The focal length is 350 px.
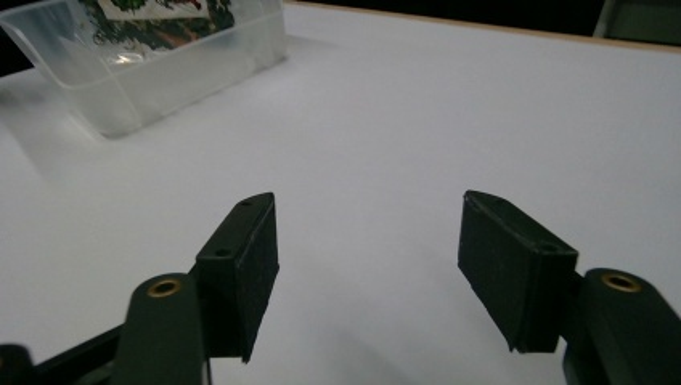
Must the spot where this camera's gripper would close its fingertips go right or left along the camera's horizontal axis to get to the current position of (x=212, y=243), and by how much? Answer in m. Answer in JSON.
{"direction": "left", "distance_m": 0.036}

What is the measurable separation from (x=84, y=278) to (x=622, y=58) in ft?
1.425

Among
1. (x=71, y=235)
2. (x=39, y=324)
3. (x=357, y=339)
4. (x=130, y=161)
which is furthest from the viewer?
(x=130, y=161)

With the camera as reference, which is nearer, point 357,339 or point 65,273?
point 357,339

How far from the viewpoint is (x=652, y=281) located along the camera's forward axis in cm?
14.7

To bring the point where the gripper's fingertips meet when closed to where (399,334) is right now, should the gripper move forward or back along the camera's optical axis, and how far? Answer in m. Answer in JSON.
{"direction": "forward", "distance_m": 0.032}

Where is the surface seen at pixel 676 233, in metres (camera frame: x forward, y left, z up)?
(0.165, -0.160, -0.020)

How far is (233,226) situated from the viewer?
8.0 cm

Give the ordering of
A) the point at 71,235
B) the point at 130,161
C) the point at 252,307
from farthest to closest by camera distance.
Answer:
the point at 130,161 > the point at 71,235 > the point at 252,307

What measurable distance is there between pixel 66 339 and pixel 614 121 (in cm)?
34.4

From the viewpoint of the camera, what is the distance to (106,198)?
24.0cm

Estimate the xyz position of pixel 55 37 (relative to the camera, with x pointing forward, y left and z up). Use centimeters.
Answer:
(33.8, 27.7, 15.1)

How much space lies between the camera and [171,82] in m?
0.312

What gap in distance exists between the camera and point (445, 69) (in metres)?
0.331

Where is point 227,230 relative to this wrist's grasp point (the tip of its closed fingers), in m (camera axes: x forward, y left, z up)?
(-0.034, 0.034, -0.002)

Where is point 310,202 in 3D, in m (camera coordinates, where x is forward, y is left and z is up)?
(0.212, 0.018, -0.006)

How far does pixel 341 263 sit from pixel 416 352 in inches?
2.17

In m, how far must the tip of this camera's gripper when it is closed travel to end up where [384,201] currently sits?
0.095

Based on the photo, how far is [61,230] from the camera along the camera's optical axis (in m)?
0.219

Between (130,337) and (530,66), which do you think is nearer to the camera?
(130,337)

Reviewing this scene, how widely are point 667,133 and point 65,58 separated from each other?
50.9cm

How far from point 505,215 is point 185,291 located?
0.072 metres

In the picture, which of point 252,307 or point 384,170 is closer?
point 252,307

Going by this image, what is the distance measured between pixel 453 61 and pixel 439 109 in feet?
0.319

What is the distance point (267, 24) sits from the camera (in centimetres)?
35.6

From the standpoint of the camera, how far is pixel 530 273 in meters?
0.070

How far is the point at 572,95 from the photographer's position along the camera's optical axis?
268 millimetres
